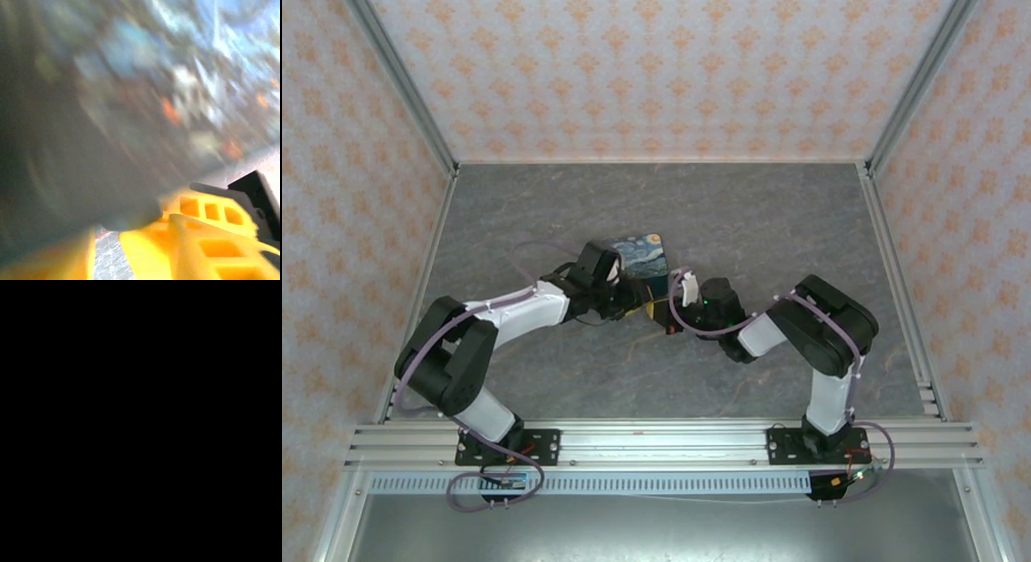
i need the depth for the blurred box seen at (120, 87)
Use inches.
5.6
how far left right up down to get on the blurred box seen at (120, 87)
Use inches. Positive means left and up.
0.3, 1.6
